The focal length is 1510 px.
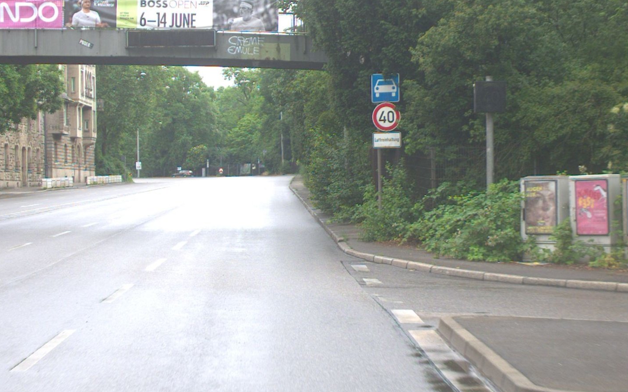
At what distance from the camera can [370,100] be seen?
32016 mm

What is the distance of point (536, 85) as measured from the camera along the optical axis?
1161 inches

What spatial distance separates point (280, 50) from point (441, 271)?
19516mm

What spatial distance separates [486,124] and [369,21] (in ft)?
12.6

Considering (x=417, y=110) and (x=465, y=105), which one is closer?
(x=465, y=105)

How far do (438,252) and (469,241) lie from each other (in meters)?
1.78

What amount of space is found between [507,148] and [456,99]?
6.46 feet

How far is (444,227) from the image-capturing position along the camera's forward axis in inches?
1152

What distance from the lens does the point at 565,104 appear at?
28.7 m

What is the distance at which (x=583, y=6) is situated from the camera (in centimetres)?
3232

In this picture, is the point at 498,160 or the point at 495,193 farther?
the point at 498,160

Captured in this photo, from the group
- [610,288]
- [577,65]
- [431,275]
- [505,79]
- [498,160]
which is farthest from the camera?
[498,160]

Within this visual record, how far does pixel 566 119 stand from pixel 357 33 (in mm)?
5824

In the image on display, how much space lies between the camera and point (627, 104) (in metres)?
28.6

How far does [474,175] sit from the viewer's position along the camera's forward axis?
106 feet

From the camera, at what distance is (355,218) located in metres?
37.6

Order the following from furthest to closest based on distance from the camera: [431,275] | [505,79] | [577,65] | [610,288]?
[577,65] → [505,79] → [431,275] → [610,288]

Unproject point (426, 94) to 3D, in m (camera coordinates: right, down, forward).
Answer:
(2.21, -1.97, 29.68)

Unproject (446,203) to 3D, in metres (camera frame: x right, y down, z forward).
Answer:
(2.58, 0.14, 29.51)

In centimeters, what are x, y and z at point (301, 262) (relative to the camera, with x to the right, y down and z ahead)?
(-21, 112, 2583)

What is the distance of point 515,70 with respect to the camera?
2960cm

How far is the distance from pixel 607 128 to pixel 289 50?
15.8 meters

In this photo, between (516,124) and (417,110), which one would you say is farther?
(417,110)
